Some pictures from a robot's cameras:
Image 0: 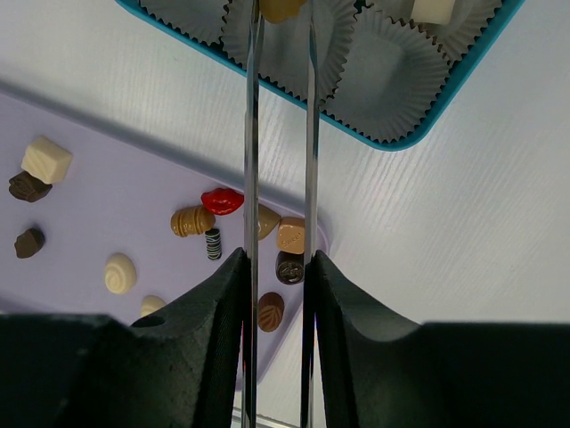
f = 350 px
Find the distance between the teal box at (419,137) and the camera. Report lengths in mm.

180 millimeters

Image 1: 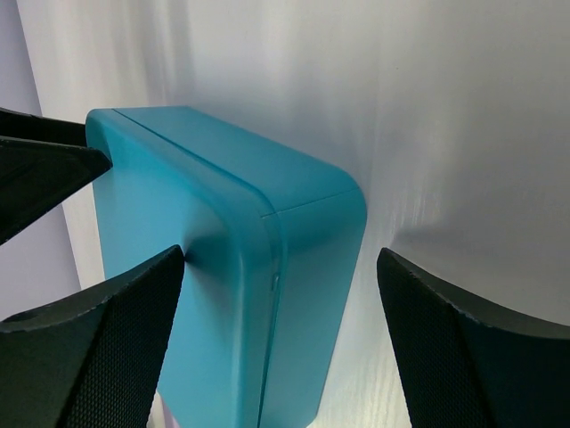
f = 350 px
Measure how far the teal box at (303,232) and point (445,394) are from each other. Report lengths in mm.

69 millimeters

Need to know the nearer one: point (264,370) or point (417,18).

Point (417,18)

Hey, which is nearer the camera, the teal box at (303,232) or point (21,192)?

The teal box at (303,232)

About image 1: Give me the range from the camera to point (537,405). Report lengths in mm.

60 millimeters

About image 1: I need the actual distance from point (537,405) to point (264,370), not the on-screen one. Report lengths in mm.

110 millimeters

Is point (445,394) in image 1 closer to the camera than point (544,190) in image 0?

Yes

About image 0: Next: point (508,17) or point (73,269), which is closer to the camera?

Point (508,17)

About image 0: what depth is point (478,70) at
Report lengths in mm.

215 millimeters

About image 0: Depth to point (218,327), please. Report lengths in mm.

72 millimeters

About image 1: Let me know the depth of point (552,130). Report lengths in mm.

102 millimeters

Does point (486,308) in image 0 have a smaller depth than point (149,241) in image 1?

No

